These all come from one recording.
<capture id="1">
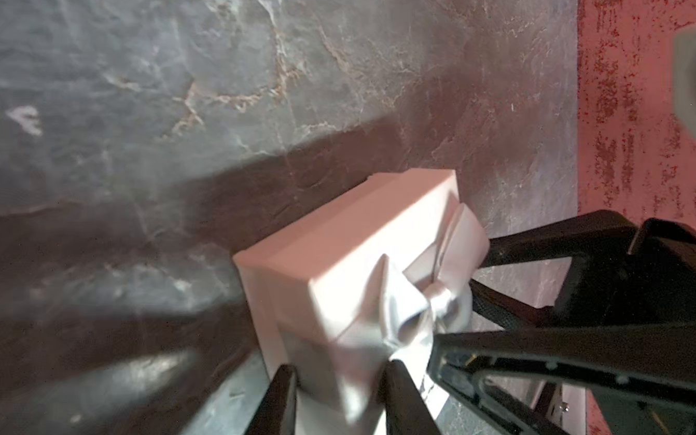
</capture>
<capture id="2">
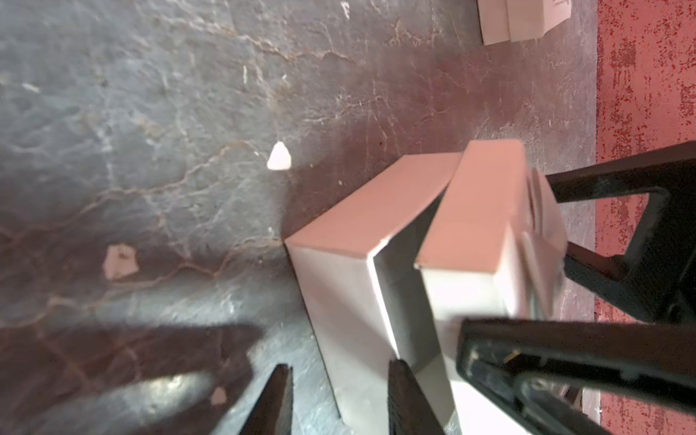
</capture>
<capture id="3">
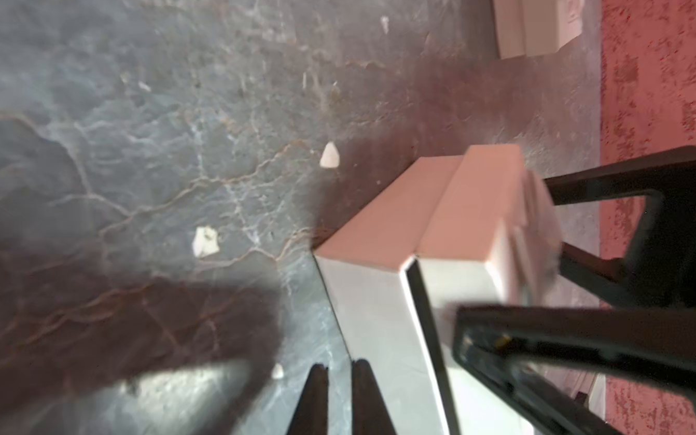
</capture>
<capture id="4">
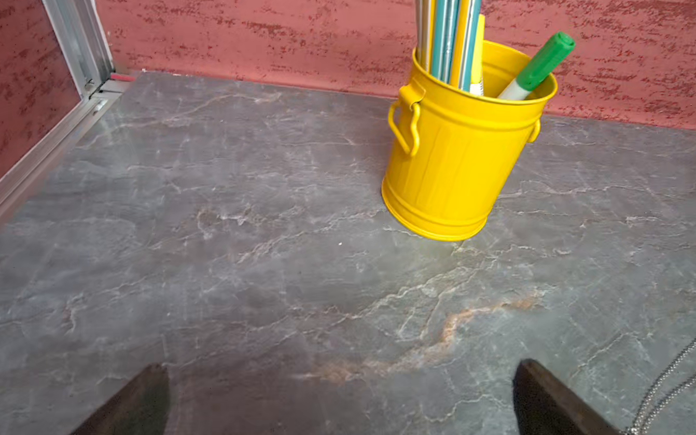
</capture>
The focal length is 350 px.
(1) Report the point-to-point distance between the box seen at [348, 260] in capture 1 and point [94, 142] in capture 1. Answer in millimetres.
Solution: Measured in 3D, the distance from the box seen at [348, 260] in capture 1 to point [94, 142] in capture 1 is 62 mm.
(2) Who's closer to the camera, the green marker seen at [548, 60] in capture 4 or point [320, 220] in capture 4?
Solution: Of the two, the green marker seen at [548, 60] in capture 4 and point [320, 220] in capture 4, the one nearest the camera is the green marker seen at [548, 60] in capture 4.
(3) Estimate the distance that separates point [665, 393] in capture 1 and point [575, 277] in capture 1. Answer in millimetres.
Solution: distance from point [665, 393] in capture 1 to point [575, 277] in capture 1 is roughly 65 mm
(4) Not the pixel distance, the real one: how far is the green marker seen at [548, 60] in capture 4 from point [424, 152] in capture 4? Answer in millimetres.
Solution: A straight line from the green marker seen at [548, 60] in capture 4 to point [424, 152] in capture 4 would be 92 mm long.
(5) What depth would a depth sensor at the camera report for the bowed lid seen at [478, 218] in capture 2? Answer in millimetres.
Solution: In camera coordinates, the bowed lid seen at [478, 218] in capture 2 has a depth of 95 mm.
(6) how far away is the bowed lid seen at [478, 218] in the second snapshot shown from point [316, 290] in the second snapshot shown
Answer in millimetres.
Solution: The 3D distance between point [316, 290] in the second snapshot shown and the bowed lid seen at [478, 218] in the second snapshot shown comes to 51 mm.
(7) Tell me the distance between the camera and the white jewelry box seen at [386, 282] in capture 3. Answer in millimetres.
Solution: The camera sees the white jewelry box seen at [386, 282] in capture 3 at a depth of 97 mm.
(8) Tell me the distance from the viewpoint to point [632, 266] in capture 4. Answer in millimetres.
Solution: The distance between the camera and point [632, 266] in capture 4 comes out to 285 mm.
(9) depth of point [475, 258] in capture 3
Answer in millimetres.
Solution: Seen from the camera, point [475, 258] in capture 3 lies at a depth of 86 mm.
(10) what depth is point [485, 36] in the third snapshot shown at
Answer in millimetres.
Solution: In camera coordinates, point [485, 36] in the third snapshot shown has a depth of 209 mm.
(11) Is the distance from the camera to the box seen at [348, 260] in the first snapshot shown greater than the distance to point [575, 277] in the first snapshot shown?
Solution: Nope
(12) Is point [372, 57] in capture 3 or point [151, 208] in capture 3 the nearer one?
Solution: Between point [151, 208] in capture 3 and point [372, 57] in capture 3, the nearer to the camera turns out to be point [151, 208] in capture 3.
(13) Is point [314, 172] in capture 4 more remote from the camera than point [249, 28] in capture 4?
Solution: Nope
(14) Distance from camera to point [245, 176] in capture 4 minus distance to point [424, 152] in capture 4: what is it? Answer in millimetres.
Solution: The distance from the camera to point [245, 176] in capture 4 exceeds that to point [424, 152] in capture 4 by 62 mm.
